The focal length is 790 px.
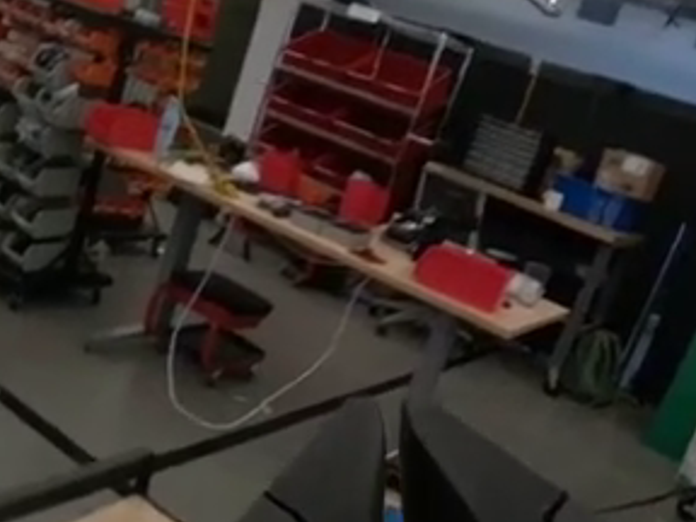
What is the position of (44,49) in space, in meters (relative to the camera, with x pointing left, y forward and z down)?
(1.253, 3.248, -0.870)

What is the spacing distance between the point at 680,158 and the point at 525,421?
5.886ft

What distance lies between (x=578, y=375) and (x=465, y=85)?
1.982m

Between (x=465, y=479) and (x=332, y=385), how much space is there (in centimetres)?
372.1

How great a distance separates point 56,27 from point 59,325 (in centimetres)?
128.7

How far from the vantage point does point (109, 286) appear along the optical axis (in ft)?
12.958

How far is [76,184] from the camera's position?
3.417 m

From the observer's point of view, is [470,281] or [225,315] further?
[225,315]

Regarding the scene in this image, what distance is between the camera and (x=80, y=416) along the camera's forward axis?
273.0 cm

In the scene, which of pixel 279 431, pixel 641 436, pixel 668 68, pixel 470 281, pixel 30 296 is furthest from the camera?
pixel 668 68

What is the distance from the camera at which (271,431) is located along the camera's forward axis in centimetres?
313.4

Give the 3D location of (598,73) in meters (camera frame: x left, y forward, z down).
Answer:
(-1.520, 4.855, -1.135)

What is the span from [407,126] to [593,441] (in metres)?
2.325

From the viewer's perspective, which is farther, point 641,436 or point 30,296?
point 641,436

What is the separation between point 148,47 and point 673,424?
10.238 ft

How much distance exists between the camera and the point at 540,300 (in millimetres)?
2816

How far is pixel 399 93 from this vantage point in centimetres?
517.0

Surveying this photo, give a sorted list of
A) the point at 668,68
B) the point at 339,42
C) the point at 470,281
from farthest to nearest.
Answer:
the point at 339,42, the point at 668,68, the point at 470,281

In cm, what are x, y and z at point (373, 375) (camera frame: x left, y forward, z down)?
(-13.0, 404.4, 59.8)

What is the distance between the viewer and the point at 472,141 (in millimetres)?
5015

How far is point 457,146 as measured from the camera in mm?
5082

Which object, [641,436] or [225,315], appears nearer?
[225,315]

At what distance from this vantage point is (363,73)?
5.253 m
